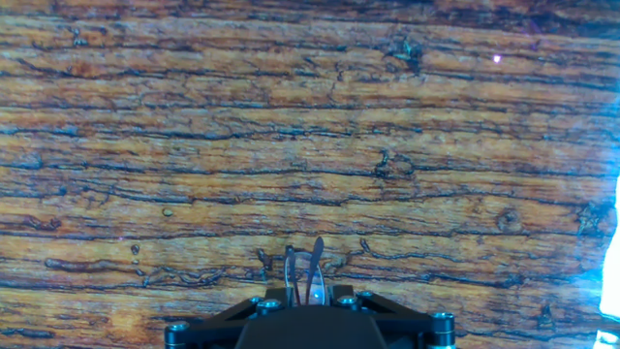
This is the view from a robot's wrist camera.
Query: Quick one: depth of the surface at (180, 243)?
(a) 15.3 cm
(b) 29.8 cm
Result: b
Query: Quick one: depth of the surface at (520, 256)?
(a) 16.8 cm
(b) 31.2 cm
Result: b
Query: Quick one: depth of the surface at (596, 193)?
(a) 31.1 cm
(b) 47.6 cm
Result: a
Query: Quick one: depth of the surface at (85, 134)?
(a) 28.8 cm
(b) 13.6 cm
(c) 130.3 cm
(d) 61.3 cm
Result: a
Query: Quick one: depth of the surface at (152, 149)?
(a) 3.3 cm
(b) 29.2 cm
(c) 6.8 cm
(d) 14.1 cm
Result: b
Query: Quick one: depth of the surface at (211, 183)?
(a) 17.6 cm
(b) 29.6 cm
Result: b
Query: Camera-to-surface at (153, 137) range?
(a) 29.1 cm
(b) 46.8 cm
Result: a
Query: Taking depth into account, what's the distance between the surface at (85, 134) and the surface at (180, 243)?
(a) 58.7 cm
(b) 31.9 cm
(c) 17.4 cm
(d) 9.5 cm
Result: d
